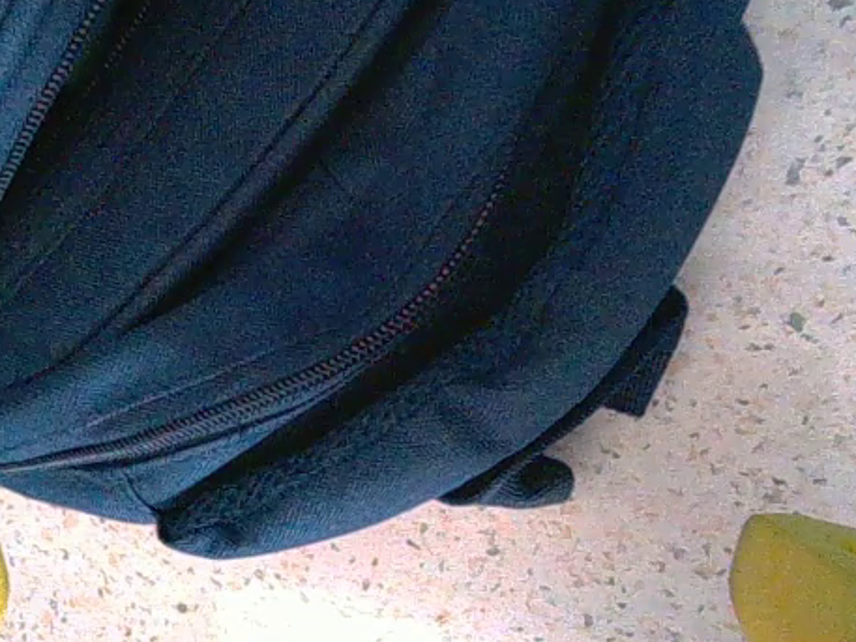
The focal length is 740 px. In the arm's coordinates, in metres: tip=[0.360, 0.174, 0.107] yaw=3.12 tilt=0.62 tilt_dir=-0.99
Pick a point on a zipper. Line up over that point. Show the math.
Zipper: pixel (308, 386)
Spot straight below the gripper: (463, 474)
Error right in the picture ~ -0.023 m
Error up in the picture ~ 0.017 m
Picture right, in the arm's axes = (cos(yaw), sin(yaw)) = (cos(3.12), sin(3.12)) = (-1.000, 0.022)
Picture up, in the arm's axes = (-sin(yaw), cos(yaw)) = (-0.022, -1.000)
Move = error right * picture right + error up * picture up = -0.023 * (-1.000, 0.022) + 0.017 * (-0.022, -1.000) = (0.023, -0.018) m
Target = tip + move = (0.360, 0.174) + (0.023, -0.018) = (0.383, 0.156) m
Distance to move = sqrt(0.023**2 + (-0.018)**2) = 0.029 m
Already lined up (within 0.02 m)? 0.029 >= 0.02, so no
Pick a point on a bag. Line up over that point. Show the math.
Bag: pixel (233, 182)
Spot straight below the gripper: (463, 474)
Error right in the picture ~ -0.036 m
Error up in the picture ~ 0.054 m
Picture right, in the arm's axes = (cos(yaw), sin(yaw)) = (cos(3.12), sin(3.12)) = (-1.000, 0.022)
Picture up, in the arm's axes = (-sin(yaw), cos(yaw)) = (-0.022, -1.000)
Move = error right * picture right + error up * picture up = -0.036 * (-1.000, 0.022) + 0.054 * (-0.022, -1.000) = (0.035, -0.055) m
Target = tip + move = (0.360, 0.174) + (0.035, -0.055) = (0.395, 0.119) m
Distance to move = sqrt(0.035**2 + (-0.055)**2) = 0.065 m
Already lined up (within 0.02 m)? 0.065 >= 0.02, so no
